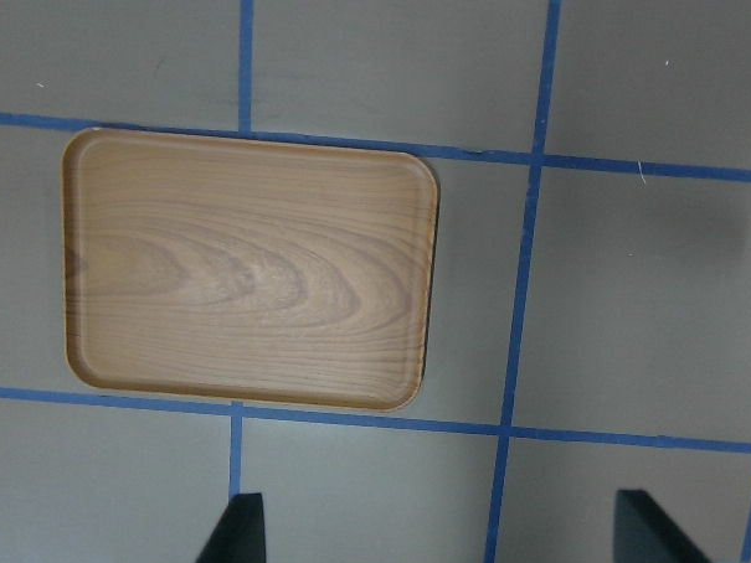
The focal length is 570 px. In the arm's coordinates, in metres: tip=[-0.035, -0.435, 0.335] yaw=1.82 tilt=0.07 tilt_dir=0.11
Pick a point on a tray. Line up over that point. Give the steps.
Tray: at (240, 269)
Spot straight below the gripper: (408, 298)
Error right in the picture: about -0.144 m
Error up in the picture: about 0.026 m
Picture right, in the arm's axes = (cos(yaw), sin(yaw)) = (cos(1.82), sin(1.82)) = (-0.247, 0.969)
Picture up, in the arm's axes = (-sin(yaw), cos(yaw)) = (-0.969, -0.247)
Move = error right * picture right + error up * picture up = -0.144 * (-0.247, 0.969) + 0.026 * (-0.969, -0.247) = (0.010, -0.146) m
New position = tip + move = (-0.035, -0.435) + (0.010, -0.146) = (-0.025, -0.581) m
Length of the move = sqrt(0.010^2 + (-0.146)^2) = 0.146 m
Already lined up (within 0.02 m)? 0.146 >= 0.02, so no
